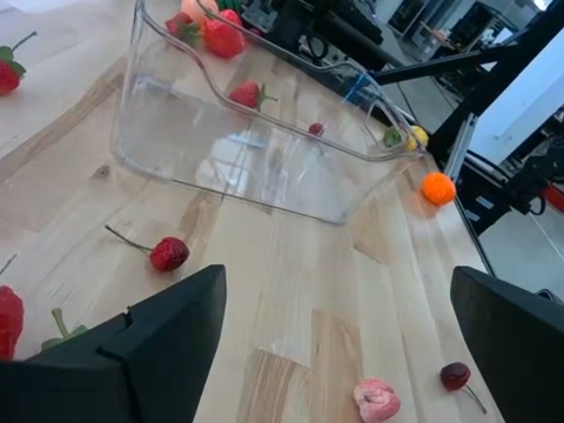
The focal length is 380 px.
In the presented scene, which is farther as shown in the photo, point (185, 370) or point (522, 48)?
point (522, 48)

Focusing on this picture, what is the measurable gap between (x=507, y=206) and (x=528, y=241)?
1930 mm

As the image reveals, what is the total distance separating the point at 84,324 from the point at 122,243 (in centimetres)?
4.7

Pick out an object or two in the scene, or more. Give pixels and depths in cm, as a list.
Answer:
- stemmed cherry [168, 254]: 19.8 cm

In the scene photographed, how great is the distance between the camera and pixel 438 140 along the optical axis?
2.463 ft

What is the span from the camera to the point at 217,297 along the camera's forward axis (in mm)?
98

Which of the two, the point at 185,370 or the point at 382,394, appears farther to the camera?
the point at 382,394

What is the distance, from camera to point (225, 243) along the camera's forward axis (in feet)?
0.774

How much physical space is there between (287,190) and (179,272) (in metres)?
0.119

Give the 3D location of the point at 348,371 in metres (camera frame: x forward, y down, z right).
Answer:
(0.221, 0.095, 0.039)

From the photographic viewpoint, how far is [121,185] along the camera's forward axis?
225 mm

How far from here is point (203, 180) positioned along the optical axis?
262 millimetres

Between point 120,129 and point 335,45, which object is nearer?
point 120,129

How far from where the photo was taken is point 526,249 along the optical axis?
226.4cm

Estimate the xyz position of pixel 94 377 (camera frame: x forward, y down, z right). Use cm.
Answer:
(5.2, 2.2, -2.5)

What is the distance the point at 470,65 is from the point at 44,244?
747mm

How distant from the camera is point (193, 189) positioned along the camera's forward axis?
251 mm

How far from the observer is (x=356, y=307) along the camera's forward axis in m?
0.259
